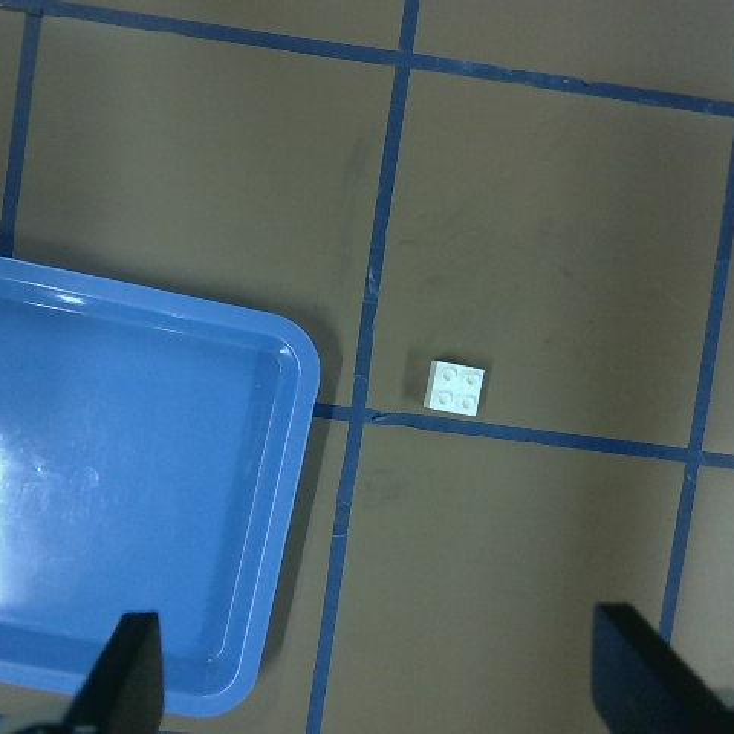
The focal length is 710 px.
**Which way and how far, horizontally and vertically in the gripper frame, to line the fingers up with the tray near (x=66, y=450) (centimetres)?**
Left by 18.3cm / down by 3.3cm.

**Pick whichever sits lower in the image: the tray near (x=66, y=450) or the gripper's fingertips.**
The gripper's fingertips.

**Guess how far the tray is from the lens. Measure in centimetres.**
47.8cm.

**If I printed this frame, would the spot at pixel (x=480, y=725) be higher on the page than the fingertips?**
No.

